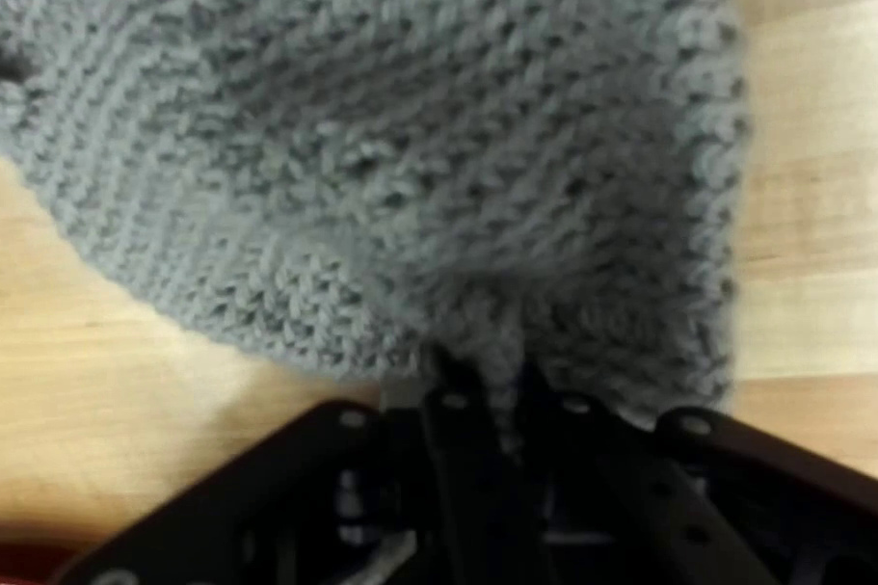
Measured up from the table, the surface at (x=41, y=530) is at 0cm.
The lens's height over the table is 14cm.
